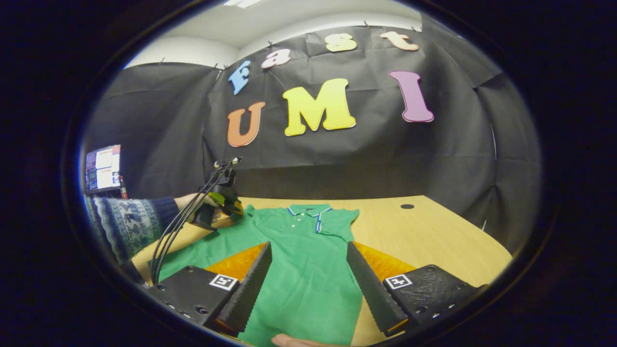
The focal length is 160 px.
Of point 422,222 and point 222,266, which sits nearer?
point 222,266

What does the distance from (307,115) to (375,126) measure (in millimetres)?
324

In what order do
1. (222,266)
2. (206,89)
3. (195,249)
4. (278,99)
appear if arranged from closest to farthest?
(222,266), (195,249), (278,99), (206,89)

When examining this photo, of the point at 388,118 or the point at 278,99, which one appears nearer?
the point at 388,118

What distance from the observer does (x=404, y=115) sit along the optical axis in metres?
0.499

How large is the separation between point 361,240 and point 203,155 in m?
1.104

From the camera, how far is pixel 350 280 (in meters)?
0.202

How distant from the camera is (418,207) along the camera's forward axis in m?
0.455

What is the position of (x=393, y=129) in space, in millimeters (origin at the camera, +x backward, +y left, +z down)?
(-541, -344, -228)

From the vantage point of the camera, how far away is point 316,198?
744 millimetres

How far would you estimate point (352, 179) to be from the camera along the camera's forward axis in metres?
0.660

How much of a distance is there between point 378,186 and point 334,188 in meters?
0.202

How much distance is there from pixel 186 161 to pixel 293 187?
716 mm

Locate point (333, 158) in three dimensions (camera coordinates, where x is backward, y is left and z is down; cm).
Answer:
(-65.5, -10.3, -9.4)

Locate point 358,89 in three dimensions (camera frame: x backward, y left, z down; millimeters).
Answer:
(-577, -226, -463)

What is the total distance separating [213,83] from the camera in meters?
0.895

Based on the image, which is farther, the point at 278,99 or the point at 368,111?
the point at 278,99

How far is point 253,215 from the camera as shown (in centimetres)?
52.2

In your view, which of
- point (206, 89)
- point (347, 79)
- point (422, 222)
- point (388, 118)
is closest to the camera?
point (422, 222)

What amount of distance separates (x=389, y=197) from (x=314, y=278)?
56.0cm

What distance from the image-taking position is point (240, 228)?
421 millimetres

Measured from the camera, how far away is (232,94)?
870mm

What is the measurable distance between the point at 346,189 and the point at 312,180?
0.166 metres
